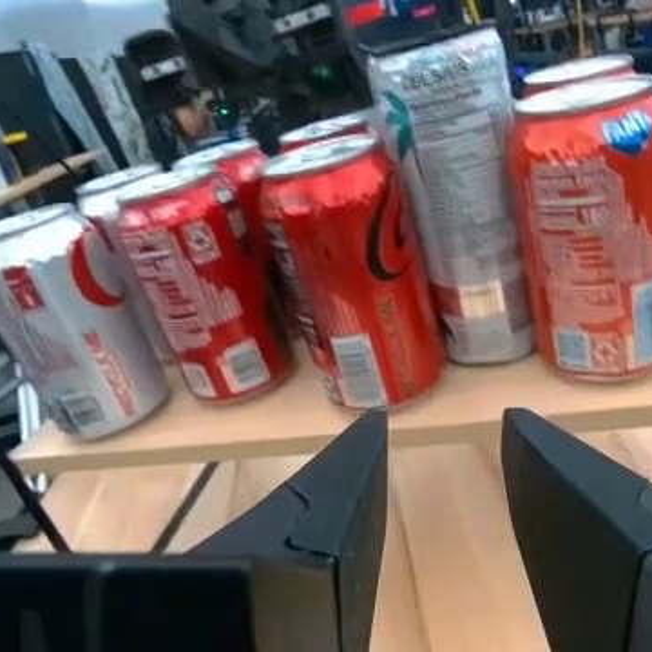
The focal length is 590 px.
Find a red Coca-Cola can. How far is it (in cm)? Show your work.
Position in the image: (189, 243)
Endpoints: (152, 307), (260, 262)
Span in the image = sqrt((260 - 152)^2 + (307 - 262)^2) = 117 px
Real span ≈ 6.0 cm
Distance from the camera = focal length * real span / span in the image = 590 * 6.0 / 117 = 30.3 cm
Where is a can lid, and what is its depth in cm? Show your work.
Position in the image: (321, 154)
Endpoints: (265, 169), (377, 141)
Span in the image = sqrt((377 - 265)^2 + (169 - 141)^2) = 115 px
Real span ≈ 5.0 cm
Distance from the camera = focal length * real span / span in the image = 590 * 5.0 / 115 = 25.7 cm
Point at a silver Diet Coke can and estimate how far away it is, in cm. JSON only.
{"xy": [44, 278], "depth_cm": 28.4}
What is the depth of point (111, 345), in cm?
31.1
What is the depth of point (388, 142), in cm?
26.1
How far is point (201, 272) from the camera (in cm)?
29.0
